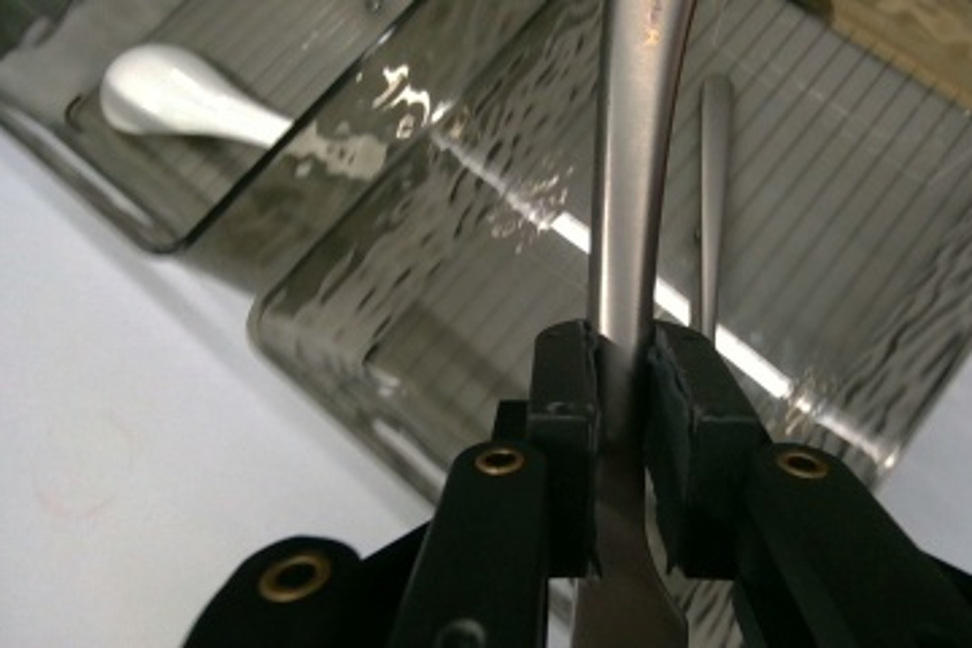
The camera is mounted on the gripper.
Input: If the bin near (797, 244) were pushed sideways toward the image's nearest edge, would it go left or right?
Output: right
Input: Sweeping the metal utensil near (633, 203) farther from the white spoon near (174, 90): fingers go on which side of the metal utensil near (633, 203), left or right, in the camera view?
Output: left
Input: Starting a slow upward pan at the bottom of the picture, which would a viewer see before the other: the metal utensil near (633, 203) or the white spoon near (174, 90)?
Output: the metal utensil
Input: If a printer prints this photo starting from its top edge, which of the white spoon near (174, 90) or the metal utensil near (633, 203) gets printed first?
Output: the white spoon
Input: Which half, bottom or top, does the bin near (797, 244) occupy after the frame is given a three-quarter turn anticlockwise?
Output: bottom
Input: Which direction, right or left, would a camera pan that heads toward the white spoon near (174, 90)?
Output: left
